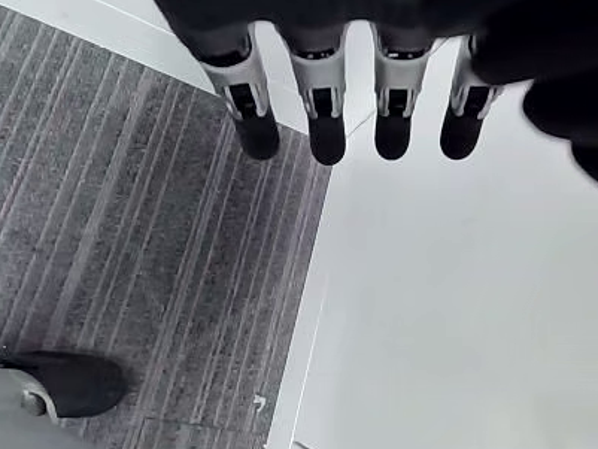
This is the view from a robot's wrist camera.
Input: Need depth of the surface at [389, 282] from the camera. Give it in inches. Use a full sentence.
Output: The range from the camera to the surface at [389, 282] is 16.3 in.
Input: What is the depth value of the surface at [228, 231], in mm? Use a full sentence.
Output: From the lens, the surface at [228, 231] is about 650 mm away.
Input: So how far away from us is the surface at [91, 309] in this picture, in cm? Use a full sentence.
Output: Relative to the camera, the surface at [91, 309] sits at a depth of 59.1 cm.
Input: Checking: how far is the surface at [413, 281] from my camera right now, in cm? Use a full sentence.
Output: Looking through the camera, the surface at [413, 281] is about 37.0 cm away.
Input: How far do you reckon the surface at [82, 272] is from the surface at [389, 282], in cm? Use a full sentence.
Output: The distance from the surface at [82, 272] to the surface at [389, 282] is 38.3 cm.
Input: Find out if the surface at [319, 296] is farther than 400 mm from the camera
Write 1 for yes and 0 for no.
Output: 1
